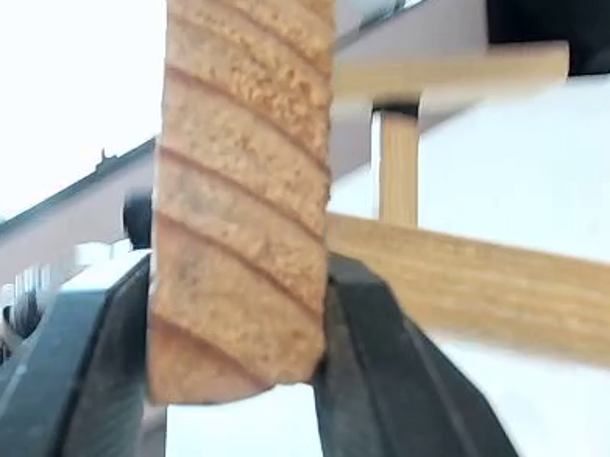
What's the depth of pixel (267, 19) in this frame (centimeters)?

8.4

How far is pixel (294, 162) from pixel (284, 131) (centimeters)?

0.6

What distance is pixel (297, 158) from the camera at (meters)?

0.080

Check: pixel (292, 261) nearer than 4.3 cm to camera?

Nope

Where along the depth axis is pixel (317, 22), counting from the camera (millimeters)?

86

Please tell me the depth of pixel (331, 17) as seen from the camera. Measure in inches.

3.4

